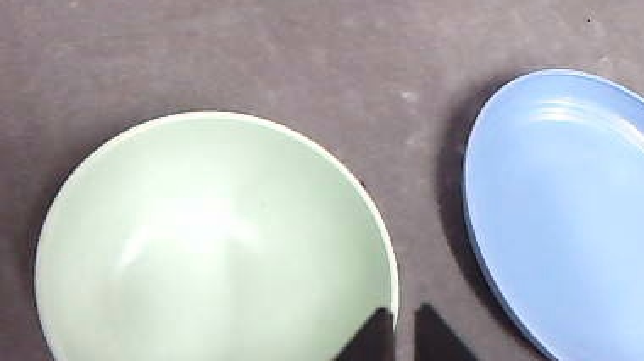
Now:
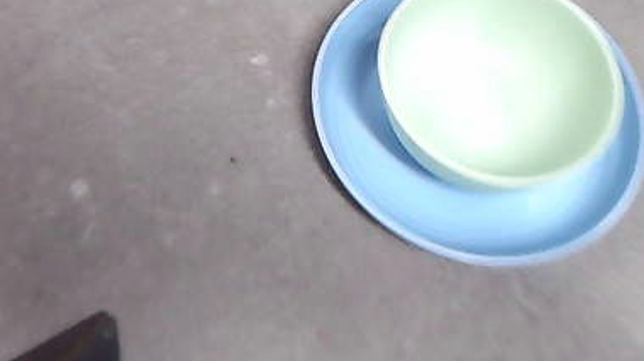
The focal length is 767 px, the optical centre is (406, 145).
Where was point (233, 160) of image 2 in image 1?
[363, 183]
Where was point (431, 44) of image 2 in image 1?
[573, 147]
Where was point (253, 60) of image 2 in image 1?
[403, 94]
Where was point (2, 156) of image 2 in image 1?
[144, 88]
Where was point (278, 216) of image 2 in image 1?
[396, 257]
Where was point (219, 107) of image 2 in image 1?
[363, 126]
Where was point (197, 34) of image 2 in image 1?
[359, 49]
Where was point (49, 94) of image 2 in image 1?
[207, 46]
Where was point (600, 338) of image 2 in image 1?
out of view
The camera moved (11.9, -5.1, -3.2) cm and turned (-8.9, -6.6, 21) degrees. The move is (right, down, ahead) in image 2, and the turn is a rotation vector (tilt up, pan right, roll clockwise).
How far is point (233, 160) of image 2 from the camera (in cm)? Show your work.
Match in image 1: (363, 183)
Lens distortion: small
With the camera's turn undone = (363, 183) rotated by (8.9, 6.6, -21) degrees = (444, 63)
Shift in x = 444 - 233 = 211 px
Pixels from centre = 444 - 406 = 38 px
Depth = (focal length * move right - pixels from centre * move ahead) / shift = (767 * 11.9 - 38 * (-3.2)) / 211 = (9127.3 - (-121.6)) / 211 = 9248.9 / 211 = 43.8 cm
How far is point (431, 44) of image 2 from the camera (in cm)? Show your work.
Match in image 1: (573, 147)
Lens distortion: small
With the camera's turn undone = (573, 147) rotated by (8.9, 6.6, -21) degrees = (637, -52)
Shift in x = 637 - 431 = 206 px
Pixels from centre = 637 - 406 = 231 px
Depth = (focal length * move right - pixels from centre * move ahead) / shift = (767 * 11.9 - 231 * (-3.2)) / 206 = (9127.3 - (-739.2)) / 206 = 9866.5 / 206 = 47.9 cm
